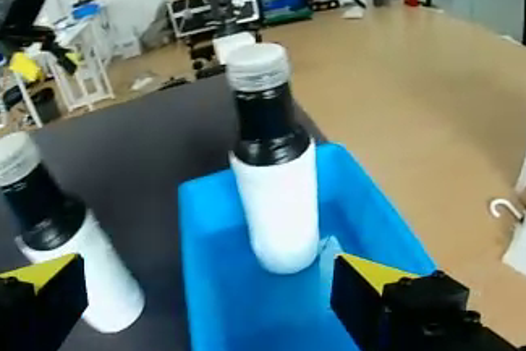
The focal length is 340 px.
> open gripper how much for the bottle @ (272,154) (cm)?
6.1 centimeters.
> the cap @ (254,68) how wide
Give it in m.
0.039 meters.
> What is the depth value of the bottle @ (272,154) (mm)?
232 millimeters.
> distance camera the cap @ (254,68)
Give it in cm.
21.0 centimeters.
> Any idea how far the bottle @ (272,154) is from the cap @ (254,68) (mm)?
60 millimeters.
